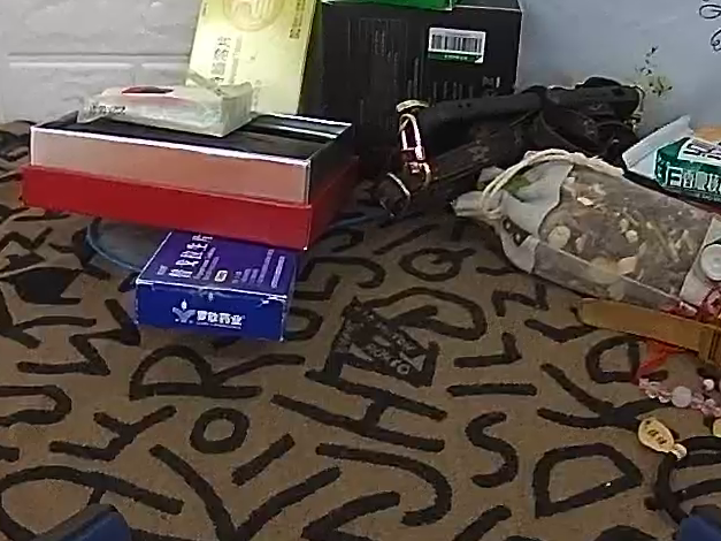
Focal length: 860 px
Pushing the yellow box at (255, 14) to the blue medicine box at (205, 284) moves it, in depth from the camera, closer
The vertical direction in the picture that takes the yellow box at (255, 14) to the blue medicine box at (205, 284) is down.
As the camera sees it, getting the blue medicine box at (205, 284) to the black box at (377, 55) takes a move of 6cm to the right, 12cm up and 12cm forward.
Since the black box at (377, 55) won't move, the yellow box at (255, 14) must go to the right in the image to meet it.
